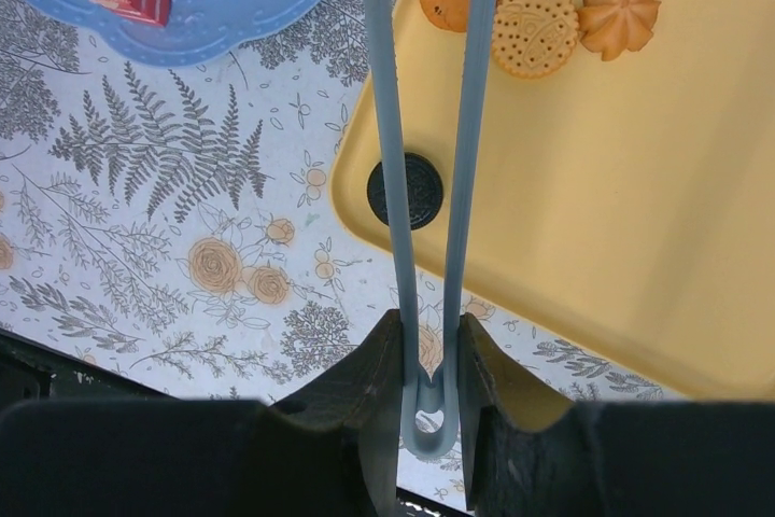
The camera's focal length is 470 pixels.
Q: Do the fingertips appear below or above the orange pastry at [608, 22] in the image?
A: below
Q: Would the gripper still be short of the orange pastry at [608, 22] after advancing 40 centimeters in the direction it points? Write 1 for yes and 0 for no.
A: 0
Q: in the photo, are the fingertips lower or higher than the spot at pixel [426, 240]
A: lower
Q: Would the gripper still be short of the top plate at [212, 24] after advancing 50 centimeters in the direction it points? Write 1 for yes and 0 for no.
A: 0
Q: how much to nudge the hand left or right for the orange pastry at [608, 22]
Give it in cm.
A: 9.4 centimeters to the right
